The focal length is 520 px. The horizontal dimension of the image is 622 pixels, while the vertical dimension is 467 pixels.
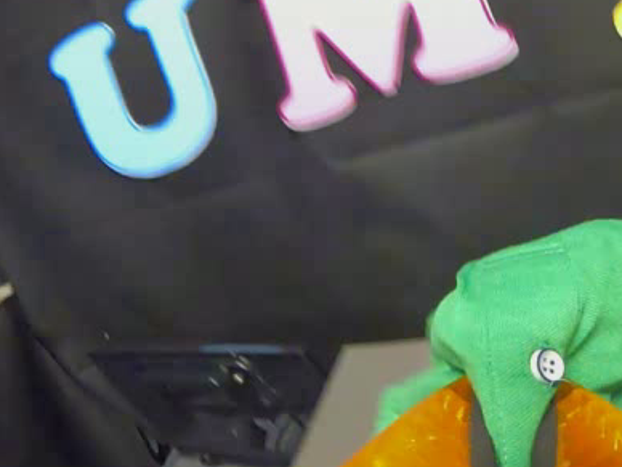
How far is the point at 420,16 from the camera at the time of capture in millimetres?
649

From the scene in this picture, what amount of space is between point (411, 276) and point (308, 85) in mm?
372

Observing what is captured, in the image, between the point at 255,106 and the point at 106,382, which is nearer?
the point at 106,382

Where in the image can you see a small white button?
[547, 365]

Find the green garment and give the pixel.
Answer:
(603, 305)

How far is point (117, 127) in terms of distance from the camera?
864 mm

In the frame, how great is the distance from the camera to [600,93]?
62.1cm

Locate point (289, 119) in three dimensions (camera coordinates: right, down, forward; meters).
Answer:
(-0.038, -0.188, 0.768)

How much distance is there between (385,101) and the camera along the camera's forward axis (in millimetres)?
716

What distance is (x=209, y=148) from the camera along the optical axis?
0.83 m

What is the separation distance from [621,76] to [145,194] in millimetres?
801

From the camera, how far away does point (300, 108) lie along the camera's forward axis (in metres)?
0.76

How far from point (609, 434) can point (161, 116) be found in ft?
2.75

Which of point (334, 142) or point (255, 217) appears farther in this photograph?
point (255, 217)

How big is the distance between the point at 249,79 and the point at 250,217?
9.74 inches

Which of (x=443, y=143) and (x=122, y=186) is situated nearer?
(x=443, y=143)

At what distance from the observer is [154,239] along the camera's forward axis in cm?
94.1

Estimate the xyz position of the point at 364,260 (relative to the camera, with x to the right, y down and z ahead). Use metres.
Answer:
(0.084, 0.049, 0.838)

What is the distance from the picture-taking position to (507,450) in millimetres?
104
